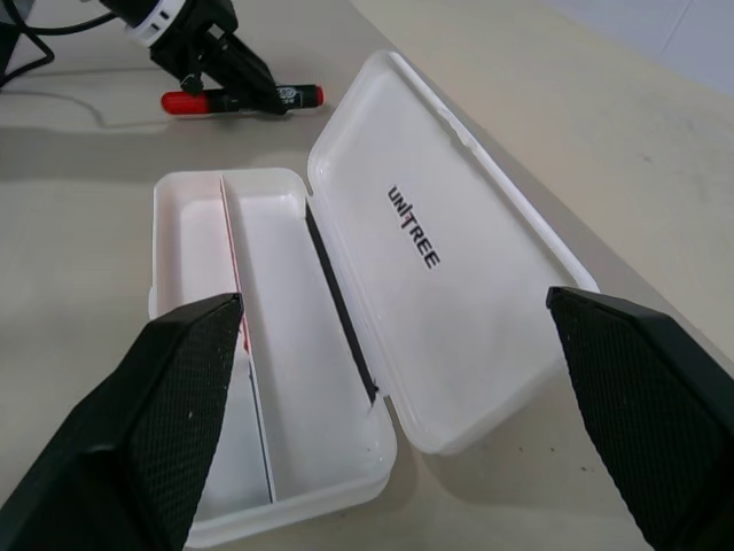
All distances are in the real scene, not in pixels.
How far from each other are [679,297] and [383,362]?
21.7cm

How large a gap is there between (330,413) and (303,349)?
0.035m

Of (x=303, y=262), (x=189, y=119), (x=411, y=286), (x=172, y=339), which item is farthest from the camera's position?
(x=189, y=119)

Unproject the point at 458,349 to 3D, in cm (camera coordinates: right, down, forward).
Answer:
(3.7, 2.8, 17.1)

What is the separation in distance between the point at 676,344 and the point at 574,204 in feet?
1.017

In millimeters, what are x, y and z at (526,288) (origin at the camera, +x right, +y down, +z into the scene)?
(56, 5, 153)

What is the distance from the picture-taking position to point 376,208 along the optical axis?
23.0 centimetres

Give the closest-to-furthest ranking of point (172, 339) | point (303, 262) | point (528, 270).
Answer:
point (172, 339) → point (528, 270) → point (303, 262)

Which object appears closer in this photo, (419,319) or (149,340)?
(149,340)

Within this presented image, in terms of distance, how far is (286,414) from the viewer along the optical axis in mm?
191

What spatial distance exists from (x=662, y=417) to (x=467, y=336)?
4.10 inches

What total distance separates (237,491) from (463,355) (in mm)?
101

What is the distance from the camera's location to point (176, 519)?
2.59 inches

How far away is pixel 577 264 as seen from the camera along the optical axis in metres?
0.140

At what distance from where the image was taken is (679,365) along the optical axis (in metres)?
0.064

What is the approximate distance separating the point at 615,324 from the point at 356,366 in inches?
5.94

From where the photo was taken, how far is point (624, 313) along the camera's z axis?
7.7 cm

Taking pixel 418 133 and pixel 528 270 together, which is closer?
pixel 528 270

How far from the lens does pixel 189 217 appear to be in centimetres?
26.7

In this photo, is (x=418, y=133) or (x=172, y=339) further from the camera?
(x=418, y=133)

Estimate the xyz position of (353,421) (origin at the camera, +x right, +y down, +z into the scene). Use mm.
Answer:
(-3, 64, 196)

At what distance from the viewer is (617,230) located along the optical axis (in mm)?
334

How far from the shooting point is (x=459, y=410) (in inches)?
6.46
